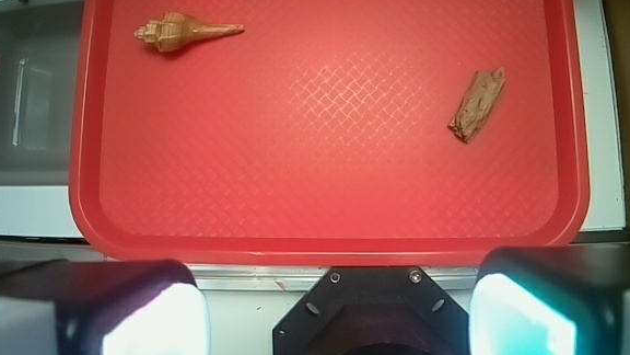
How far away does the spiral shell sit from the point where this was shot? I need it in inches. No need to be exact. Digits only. 11
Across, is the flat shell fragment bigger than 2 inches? Nope.
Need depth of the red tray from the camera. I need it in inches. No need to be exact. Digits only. 11
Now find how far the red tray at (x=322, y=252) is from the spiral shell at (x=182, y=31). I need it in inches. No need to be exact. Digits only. 8
